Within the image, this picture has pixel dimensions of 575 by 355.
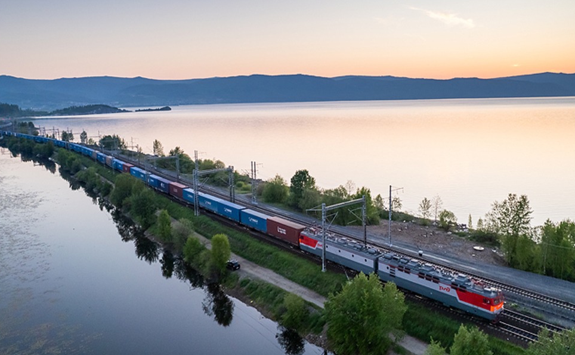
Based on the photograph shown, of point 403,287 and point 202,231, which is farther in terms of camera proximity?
point 202,231

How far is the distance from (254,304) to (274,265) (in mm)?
5995

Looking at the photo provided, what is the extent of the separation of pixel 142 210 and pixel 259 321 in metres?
34.9

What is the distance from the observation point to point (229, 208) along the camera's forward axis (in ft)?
203

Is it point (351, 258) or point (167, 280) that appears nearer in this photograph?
point (351, 258)

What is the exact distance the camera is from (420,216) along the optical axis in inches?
2488

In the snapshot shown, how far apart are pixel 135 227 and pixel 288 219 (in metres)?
29.6

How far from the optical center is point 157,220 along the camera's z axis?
213ft

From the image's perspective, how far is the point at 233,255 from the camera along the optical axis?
5283cm

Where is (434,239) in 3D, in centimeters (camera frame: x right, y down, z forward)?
(1912, 816, 5099)

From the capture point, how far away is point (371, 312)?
1180 inches

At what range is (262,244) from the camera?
52.3m

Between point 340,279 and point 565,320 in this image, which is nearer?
point 565,320

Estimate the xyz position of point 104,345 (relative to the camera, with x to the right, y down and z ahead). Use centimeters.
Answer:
(-1648, 1527, 3679)

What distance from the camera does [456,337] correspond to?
959 inches

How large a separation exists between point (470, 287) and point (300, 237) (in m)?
21.3

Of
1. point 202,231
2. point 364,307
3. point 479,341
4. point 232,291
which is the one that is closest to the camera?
point 479,341

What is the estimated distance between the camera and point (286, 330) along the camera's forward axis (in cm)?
3848

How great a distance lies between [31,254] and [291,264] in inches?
1509

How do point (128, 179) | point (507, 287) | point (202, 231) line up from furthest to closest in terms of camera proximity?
1. point (128, 179)
2. point (202, 231)
3. point (507, 287)

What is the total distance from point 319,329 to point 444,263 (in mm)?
16236

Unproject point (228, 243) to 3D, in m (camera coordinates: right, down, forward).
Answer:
(-7.19, 8.17, 49.44)

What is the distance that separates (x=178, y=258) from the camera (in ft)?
190
